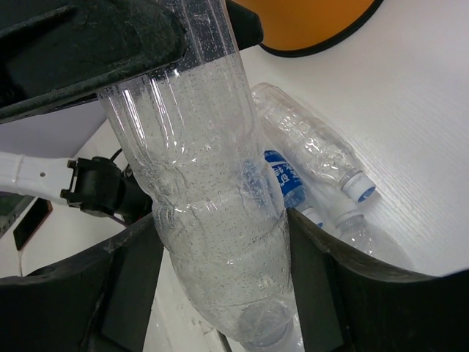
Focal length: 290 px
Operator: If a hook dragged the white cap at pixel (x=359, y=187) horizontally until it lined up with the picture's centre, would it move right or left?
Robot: left
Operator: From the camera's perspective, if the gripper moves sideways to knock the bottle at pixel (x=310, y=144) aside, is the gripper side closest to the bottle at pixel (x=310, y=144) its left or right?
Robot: right
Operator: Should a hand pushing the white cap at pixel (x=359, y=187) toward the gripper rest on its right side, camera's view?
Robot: yes
